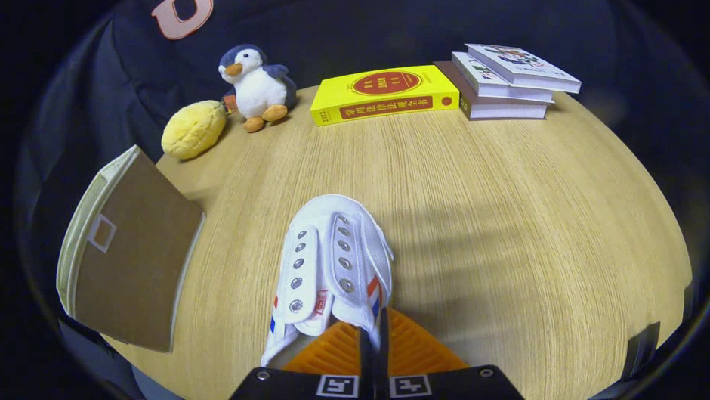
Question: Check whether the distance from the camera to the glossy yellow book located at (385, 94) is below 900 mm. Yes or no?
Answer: Yes

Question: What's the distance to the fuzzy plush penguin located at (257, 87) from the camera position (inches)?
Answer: Roughly 17.1 in

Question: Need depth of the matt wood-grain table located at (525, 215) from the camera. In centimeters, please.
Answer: Roughly 23.0 cm

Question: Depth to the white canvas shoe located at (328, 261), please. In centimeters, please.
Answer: Roughly 14.3 cm

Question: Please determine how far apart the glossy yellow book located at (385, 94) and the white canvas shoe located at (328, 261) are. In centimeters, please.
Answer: Roughly 35.9 cm

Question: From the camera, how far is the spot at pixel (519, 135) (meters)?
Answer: Roughly 0.316 m

